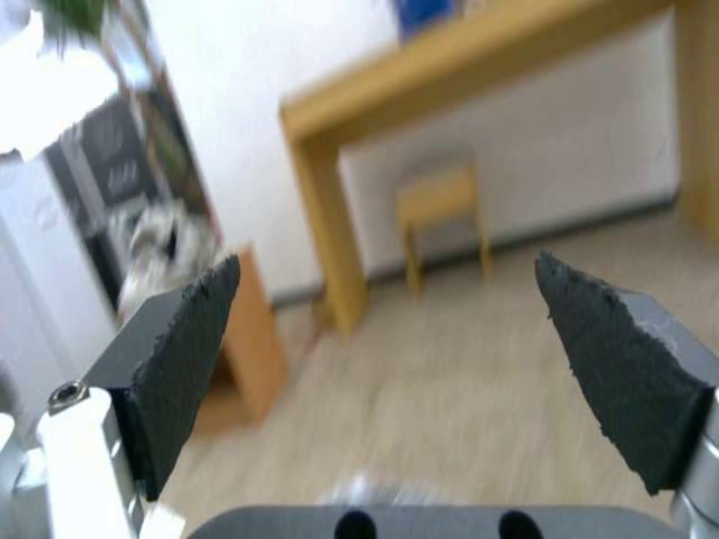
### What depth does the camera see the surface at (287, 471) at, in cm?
Looks like 103.6 cm.

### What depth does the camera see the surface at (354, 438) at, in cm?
Looks like 103.7 cm.

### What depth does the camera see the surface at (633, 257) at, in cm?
Looks like 121.2 cm.

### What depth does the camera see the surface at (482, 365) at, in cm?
Looks like 107.6 cm.

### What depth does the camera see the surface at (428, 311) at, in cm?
Looks like 144.3 cm.

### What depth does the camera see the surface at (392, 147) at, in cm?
Looks like 176.7 cm.

